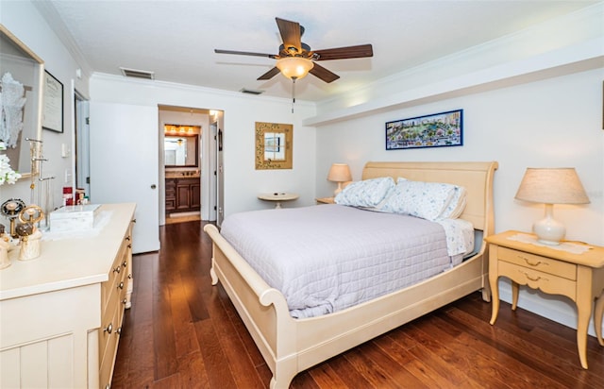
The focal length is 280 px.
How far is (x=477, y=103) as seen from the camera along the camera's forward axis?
284 cm

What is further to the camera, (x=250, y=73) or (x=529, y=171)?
(x=250, y=73)

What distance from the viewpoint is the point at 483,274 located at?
2633 millimetres

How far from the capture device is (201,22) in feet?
7.74

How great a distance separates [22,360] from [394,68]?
151 inches

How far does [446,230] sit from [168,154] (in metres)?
6.81

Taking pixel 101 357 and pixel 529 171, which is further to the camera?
pixel 529 171

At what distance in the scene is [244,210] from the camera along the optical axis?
4992 millimetres

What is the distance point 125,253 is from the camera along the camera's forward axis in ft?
7.10

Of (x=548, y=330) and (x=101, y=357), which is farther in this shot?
(x=548, y=330)

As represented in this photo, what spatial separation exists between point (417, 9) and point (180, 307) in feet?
10.2

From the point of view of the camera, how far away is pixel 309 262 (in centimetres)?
168

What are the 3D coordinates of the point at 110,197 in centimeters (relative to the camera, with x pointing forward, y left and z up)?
(373, 254, -4)

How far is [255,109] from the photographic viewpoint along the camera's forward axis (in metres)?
4.88

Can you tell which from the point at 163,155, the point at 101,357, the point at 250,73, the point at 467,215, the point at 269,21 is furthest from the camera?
the point at 163,155

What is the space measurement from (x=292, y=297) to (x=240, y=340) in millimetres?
777

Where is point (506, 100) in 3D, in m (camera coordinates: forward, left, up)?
(2.61, -1.90, 0.87)

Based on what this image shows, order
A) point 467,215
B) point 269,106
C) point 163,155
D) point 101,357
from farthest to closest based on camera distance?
1. point 163,155
2. point 269,106
3. point 467,215
4. point 101,357

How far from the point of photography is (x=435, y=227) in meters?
2.41

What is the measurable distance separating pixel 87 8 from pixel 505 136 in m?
3.71

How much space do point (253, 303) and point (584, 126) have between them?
2788 millimetres

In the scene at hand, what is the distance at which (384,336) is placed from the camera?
2105 millimetres

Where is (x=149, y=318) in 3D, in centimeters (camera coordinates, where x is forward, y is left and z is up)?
(231, 125, -102)
